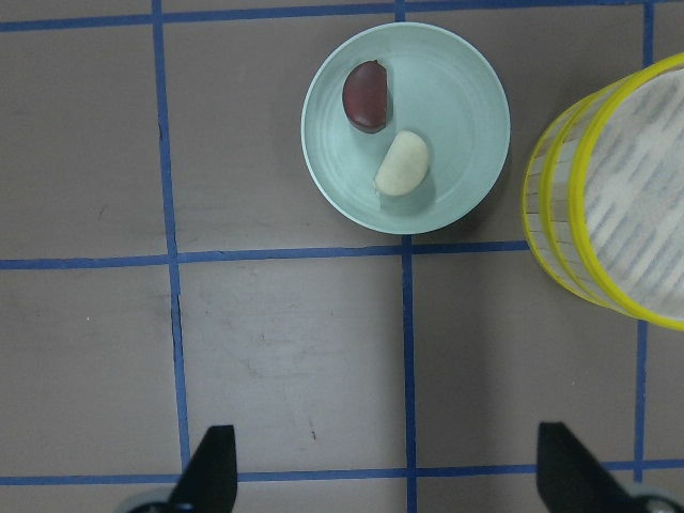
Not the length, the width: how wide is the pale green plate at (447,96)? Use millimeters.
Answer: approx. 197 mm
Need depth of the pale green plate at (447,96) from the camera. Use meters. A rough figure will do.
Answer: approx. 0.49 m
